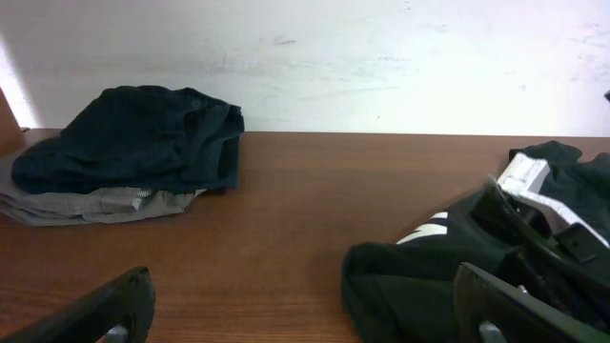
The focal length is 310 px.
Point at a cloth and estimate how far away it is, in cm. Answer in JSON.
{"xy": [132, 146], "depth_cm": 40.6}
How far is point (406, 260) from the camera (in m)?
0.279
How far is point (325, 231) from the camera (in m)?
0.372
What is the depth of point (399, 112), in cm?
61.1
